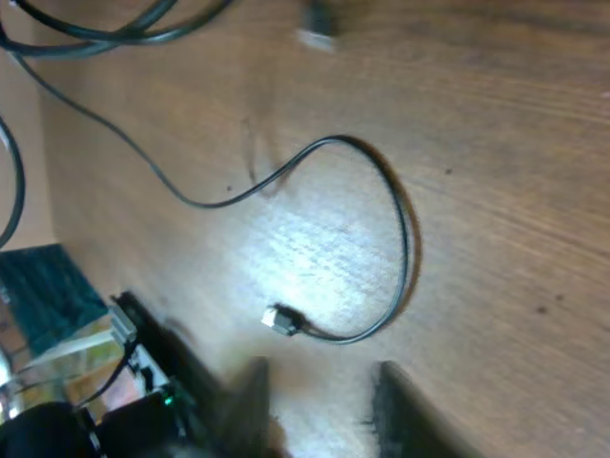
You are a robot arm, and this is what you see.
sideways offset of the small plug at 284,318 from fingertips: 0.031 m to the left
depth to the small plug at 284,318: 0.288 m
